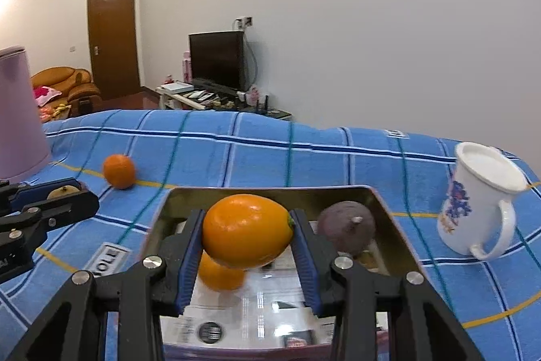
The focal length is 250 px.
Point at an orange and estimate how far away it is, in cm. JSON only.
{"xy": [246, 229], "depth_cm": 9.8}
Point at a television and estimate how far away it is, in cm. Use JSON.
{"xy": [217, 52], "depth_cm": 187.9}
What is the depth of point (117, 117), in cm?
39.0
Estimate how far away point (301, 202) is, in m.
0.233
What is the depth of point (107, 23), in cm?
347.3
